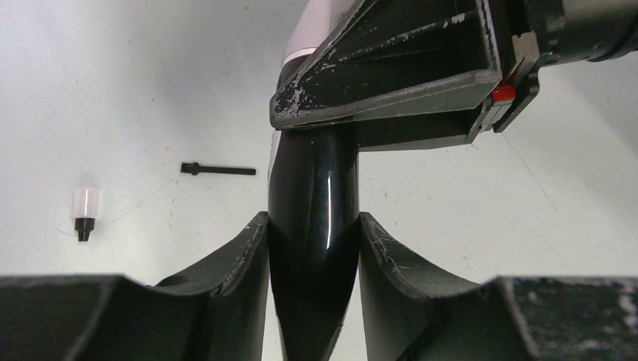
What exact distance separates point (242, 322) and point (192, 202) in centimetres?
28.1

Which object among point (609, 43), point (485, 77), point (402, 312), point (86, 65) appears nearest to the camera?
point (402, 312)

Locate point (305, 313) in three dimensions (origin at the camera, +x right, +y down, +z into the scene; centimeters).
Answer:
(-0.6, 4.9, 12.0)

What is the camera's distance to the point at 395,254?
9.3cm

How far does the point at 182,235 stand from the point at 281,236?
235 millimetres

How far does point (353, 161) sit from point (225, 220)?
0.731 ft

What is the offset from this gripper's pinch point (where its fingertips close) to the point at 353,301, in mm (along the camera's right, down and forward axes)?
(32, 92, 148)

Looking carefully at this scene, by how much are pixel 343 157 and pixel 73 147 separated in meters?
0.365

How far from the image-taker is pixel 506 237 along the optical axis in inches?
11.62

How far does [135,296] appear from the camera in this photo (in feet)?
0.124

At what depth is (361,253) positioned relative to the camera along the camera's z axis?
12.0cm

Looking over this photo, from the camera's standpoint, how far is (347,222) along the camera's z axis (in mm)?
126

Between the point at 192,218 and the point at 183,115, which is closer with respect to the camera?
the point at 192,218

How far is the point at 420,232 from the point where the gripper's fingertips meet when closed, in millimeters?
183

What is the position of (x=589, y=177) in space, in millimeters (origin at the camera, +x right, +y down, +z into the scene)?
(251, -3, 299)

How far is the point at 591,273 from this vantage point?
28.2 centimetres

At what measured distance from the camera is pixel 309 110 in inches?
4.95

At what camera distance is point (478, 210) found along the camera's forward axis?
0.303m

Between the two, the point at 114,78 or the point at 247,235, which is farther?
the point at 114,78

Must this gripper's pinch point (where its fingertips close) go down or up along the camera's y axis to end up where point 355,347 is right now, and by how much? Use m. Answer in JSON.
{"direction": "down", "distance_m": 0.129}

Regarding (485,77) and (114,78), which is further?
(114,78)

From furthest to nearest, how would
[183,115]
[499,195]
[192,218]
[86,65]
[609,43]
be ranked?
[86,65] → [183,115] → [192,218] → [499,195] → [609,43]

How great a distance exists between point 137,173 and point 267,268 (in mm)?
301

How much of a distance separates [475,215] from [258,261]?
26.7 centimetres

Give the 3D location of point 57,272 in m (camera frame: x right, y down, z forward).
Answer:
(-0.269, 0.094, 0.326)

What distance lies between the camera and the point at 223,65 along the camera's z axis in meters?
0.362

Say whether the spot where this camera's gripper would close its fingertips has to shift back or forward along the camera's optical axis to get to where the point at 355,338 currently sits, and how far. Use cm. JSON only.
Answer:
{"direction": "forward", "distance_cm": 14.0}
